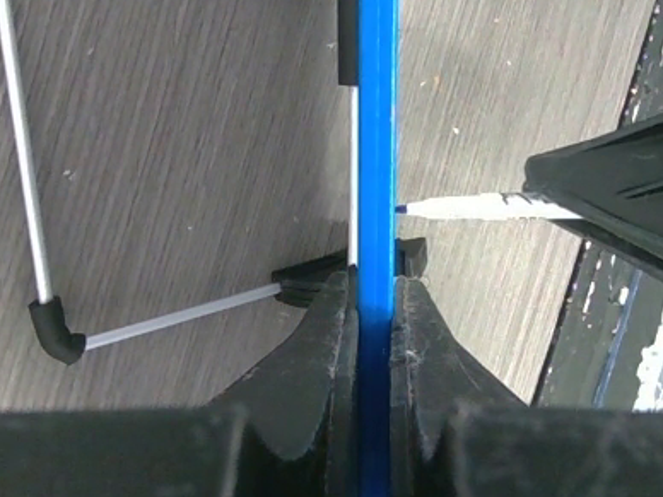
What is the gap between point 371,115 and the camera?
0.107 meters

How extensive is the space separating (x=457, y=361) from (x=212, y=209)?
222mm

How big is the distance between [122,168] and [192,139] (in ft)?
0.097

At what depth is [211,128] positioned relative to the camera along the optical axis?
297 millimetres

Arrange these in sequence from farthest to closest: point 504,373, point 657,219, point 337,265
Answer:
point 504,373
point 337,265
point 657,219

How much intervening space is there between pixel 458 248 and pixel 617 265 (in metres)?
0.146

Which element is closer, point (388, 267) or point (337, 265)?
point (388, 267)

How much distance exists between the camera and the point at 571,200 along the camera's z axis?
0.262m

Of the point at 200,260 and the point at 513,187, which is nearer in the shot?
the point at 200,260

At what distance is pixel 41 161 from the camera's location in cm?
26.5

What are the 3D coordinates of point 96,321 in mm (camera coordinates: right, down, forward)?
(-89, 28, 291)

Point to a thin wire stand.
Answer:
(19, 111)

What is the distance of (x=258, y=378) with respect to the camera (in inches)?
3.71

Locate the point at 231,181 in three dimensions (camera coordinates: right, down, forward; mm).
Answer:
(-41, -28, 308)

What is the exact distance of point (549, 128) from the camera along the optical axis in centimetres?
40.8

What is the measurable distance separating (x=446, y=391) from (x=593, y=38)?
38.1 cm

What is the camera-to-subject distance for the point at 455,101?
1.199 ft

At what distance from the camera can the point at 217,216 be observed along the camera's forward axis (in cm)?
30.8
